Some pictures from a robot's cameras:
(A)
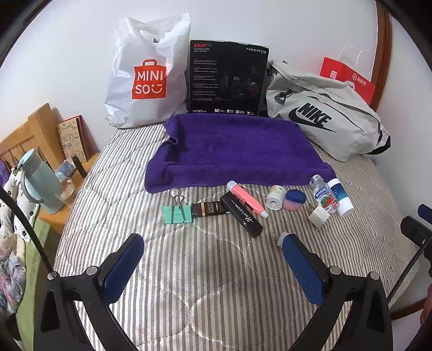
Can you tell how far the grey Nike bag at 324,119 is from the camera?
approx. 0.340 meters
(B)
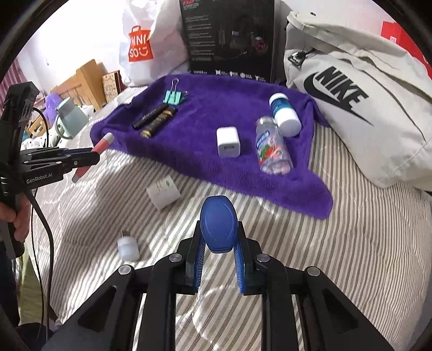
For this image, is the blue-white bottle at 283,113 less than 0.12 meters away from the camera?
no
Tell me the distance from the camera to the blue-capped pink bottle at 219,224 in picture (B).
approx. 0.100 meters
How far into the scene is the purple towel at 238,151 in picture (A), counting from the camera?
approx. 0.353 meters
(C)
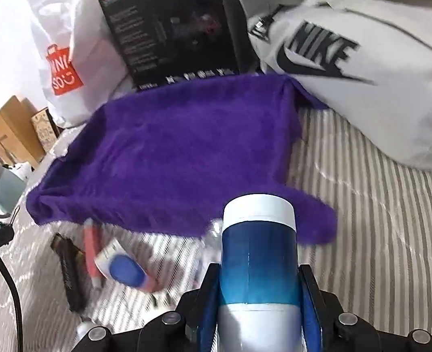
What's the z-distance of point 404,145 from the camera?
approx. 0.177 meters
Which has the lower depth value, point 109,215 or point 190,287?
point 190,287
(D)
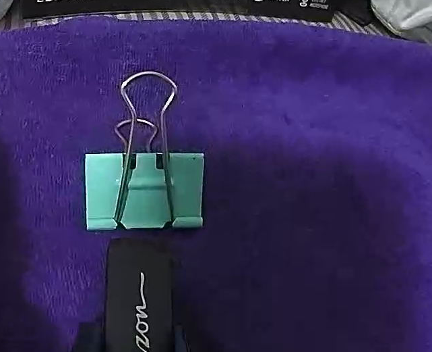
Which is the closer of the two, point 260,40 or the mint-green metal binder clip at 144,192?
the mint-green metal binder clip at 144,192
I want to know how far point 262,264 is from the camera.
approx. 0.148 meters
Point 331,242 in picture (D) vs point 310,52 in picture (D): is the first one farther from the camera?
no
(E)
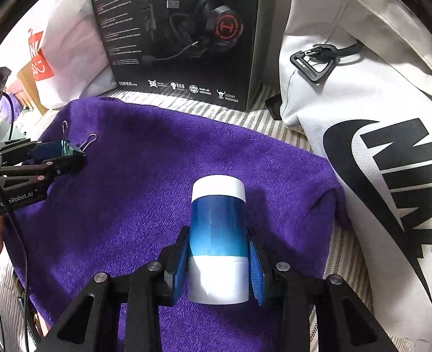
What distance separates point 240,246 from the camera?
approx. 0.088 meters
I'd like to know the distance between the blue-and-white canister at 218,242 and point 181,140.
approx. 0.097 meters
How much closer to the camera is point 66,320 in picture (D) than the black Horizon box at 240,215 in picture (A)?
0.119 meters
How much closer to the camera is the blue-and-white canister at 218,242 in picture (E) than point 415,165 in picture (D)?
0.118 meters
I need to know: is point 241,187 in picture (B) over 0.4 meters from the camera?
no
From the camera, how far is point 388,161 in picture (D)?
approx. 0.200 meters
